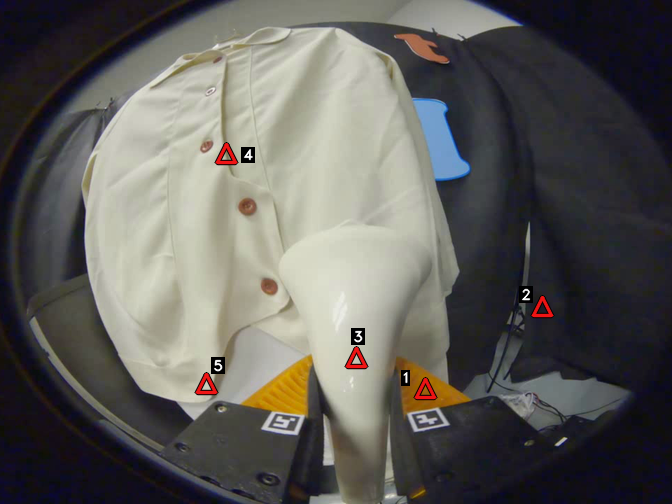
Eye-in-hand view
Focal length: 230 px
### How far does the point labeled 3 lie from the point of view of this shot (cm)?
10.2cm

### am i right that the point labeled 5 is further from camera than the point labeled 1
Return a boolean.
True

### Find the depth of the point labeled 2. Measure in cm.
61.6cm

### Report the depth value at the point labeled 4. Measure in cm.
17.1cm

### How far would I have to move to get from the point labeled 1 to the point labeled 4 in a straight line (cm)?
24.1cm

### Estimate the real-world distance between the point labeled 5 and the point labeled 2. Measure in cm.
106.8cm

